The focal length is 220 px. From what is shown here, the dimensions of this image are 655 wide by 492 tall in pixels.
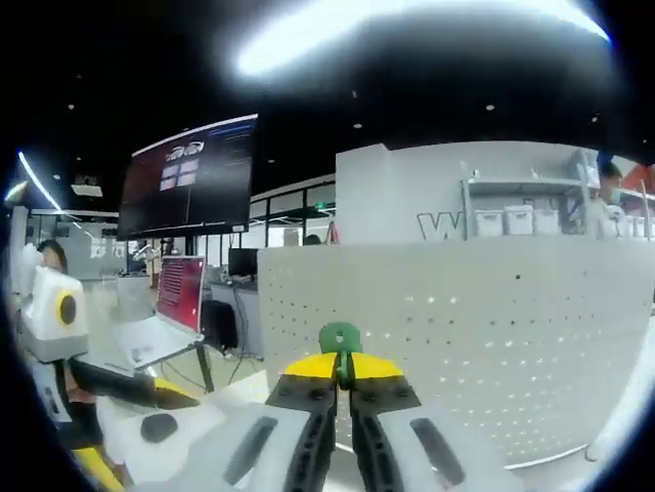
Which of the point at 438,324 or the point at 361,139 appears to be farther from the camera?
the point at 361,139

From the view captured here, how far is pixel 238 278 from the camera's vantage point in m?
2.691

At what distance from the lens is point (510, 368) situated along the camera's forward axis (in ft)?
0.559

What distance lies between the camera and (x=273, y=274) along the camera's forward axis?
0.354 meters

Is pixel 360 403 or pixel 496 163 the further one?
pixel 496 163

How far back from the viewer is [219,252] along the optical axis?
4939 millimetres

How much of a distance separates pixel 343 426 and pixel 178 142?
34.66 inches

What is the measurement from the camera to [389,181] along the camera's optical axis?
106.49 inches

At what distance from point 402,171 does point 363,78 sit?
1389 mm

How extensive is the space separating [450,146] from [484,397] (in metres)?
2.961

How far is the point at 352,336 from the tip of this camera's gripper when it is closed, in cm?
1.1

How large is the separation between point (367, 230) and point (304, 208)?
1.852 meters

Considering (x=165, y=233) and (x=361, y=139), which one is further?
(x=361, y=139)

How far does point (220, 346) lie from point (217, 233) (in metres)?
2.309

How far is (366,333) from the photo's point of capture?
26.7 centimetres

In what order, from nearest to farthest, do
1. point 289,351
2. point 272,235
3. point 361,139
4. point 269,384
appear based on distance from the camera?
point 289,351 < point 269,384 < point 361,139 < point 272,235

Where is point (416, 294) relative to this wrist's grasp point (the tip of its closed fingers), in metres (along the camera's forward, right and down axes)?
(0.109, 0.076, -0.006)

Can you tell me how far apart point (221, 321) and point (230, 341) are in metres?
0.284

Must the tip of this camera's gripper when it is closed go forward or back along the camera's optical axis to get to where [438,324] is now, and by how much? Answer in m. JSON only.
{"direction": "forward", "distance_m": 0.095}

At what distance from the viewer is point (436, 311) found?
22.4 cm

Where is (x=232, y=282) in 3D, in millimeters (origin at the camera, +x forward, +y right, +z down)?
(2625, -1438, 404)

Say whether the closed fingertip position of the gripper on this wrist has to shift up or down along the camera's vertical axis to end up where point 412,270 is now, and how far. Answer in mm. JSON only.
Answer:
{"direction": "up", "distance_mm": 35}

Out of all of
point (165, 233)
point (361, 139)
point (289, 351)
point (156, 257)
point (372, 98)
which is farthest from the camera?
point (156, 257)

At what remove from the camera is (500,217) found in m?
1.632

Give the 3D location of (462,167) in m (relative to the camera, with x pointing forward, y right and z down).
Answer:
(1.829, 1.226, -0.854)

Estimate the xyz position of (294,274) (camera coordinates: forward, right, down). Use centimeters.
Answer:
(33.0, -7.2, 3.4)

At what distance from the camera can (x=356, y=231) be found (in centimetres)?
291.9
